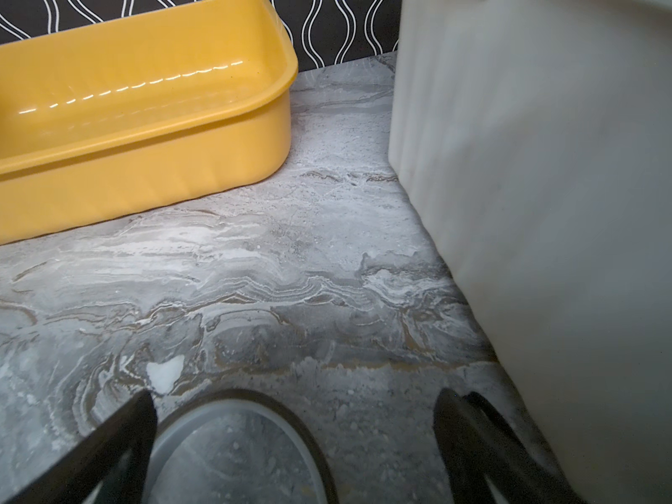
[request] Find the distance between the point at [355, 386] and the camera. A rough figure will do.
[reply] 0.14 metres
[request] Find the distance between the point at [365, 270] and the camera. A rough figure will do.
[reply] 0.18 metres
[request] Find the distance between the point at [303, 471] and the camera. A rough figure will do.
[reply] 0.12 metres
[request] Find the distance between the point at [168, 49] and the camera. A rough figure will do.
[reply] 0.29 metres
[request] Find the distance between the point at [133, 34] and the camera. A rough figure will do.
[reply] 0.27 metres
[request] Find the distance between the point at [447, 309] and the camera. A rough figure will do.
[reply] 0.17 metres
